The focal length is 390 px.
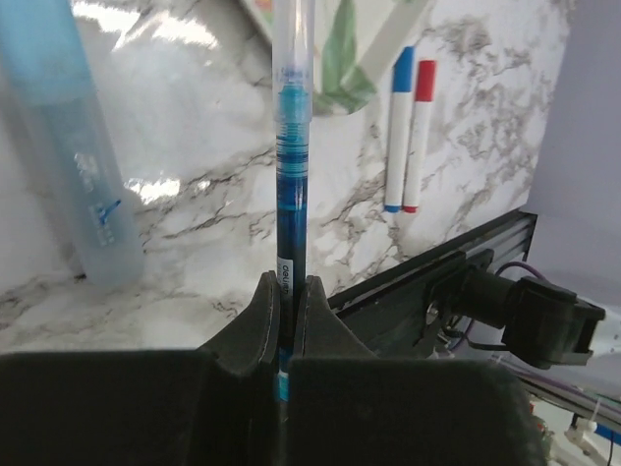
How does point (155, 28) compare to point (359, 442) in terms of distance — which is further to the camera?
point (155, 28)

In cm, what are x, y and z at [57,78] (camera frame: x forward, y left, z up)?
(12.1, 8.0, 4.9)

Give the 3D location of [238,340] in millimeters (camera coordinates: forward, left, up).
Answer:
(85, 16, -24)

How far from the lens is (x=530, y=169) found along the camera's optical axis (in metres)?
0.618

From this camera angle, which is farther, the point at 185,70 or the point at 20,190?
the point at 185,70

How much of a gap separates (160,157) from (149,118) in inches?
0.66

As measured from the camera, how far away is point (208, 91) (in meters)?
0.177

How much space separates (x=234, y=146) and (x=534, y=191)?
25.95 inches

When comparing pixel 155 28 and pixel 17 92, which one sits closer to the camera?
pixel 17 92

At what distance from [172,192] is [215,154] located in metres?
0.028

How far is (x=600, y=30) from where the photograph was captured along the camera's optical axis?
22.87 inches

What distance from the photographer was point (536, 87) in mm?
527

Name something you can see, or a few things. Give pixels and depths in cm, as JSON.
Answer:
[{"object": "thin dark blue pen", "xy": [291, 203], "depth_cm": 11.0}]

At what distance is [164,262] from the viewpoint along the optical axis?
0.184m

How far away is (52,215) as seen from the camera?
144 millimetres

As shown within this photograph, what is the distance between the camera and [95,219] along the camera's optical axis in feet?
0.467

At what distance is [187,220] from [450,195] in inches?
12.09

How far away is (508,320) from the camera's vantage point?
434 mm
